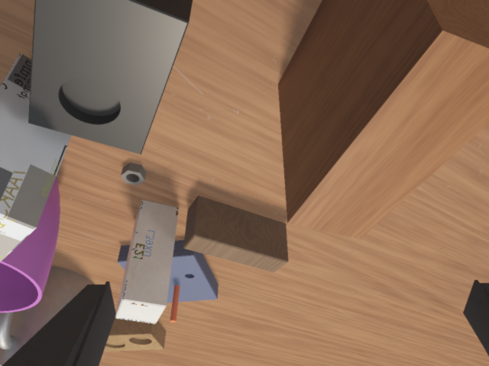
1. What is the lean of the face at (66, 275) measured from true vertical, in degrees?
Around 1 deg
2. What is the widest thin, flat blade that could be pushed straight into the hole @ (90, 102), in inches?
Around 1.0 inches
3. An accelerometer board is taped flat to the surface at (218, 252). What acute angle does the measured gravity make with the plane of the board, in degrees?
Around 90 deg
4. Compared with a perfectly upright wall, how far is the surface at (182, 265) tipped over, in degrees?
Around 90 deg
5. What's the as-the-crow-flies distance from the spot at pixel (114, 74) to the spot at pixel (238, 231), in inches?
Around 6.0 inches
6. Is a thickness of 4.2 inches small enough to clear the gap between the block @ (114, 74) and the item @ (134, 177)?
No
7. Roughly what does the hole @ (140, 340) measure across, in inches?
Around 1.0 inches
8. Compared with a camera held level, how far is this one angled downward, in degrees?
Around 39 deg
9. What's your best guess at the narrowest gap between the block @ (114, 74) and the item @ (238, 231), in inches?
Around 3.4 inches
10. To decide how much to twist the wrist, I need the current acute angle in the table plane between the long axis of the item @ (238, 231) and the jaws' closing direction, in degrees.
Around 28 deg
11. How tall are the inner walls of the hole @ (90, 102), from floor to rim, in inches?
Around 0.2 inches
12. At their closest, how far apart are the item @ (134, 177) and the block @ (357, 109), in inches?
Around 4.0 inches
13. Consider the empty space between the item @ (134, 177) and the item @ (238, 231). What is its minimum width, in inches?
Around 1.5 inches
